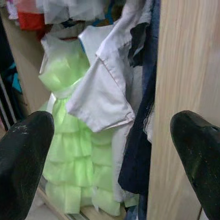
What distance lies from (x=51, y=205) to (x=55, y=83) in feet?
1.780

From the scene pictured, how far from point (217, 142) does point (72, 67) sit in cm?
58.4

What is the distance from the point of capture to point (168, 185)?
0.804ft

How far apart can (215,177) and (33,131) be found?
70 millimetres

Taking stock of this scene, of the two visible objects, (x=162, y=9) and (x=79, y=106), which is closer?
(x=162, y=9)

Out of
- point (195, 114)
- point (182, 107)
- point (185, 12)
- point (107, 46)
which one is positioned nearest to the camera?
point (195, 114)

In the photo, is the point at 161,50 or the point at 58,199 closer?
the point at 161,50

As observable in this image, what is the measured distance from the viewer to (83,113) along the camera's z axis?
45.7 cm

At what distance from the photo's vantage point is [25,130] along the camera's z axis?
2.83 inches

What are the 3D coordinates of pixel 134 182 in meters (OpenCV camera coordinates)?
(0.043, 0.127, 0.328)

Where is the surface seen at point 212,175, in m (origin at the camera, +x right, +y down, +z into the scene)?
(0.037, 0.024, 0.069)

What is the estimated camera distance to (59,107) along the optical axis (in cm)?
62.1

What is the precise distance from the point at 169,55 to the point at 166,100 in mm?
46

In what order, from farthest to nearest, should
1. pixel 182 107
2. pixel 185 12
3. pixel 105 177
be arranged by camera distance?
pixel 105 177 → pixel 182 107 → pixel 185 12

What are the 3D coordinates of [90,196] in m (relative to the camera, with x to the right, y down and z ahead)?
(-0.070, 0.307, 0.657)

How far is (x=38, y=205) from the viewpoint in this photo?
0.840 metres

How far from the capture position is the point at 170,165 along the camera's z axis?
9.02 inches

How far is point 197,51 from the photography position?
0.159m

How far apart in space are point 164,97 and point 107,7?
40.8 centimetres

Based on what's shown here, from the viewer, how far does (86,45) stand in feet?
1.662

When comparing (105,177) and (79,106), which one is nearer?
(79,106)

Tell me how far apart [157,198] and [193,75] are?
188mm

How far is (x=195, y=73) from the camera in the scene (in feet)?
0.548
